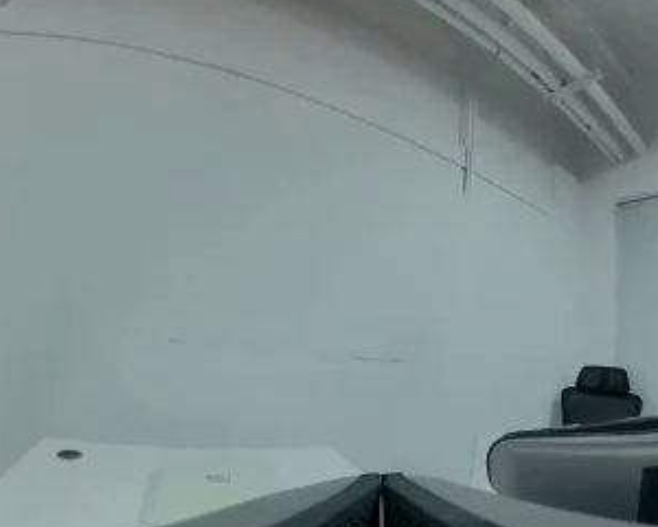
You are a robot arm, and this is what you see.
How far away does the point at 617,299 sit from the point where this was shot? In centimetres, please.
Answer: 166.9 centimetres
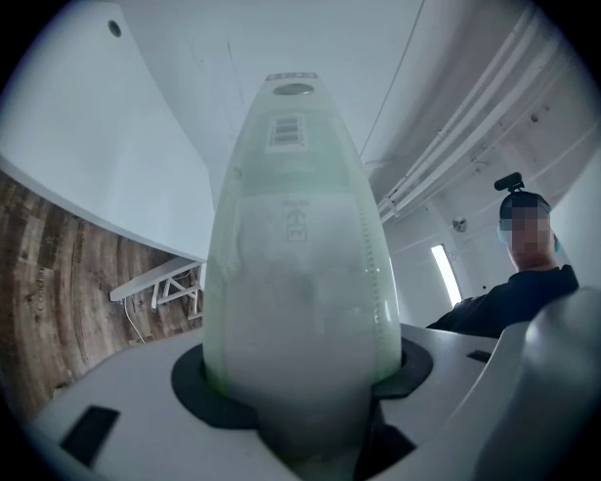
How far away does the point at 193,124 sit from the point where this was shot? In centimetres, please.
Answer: 60.1 centimetres
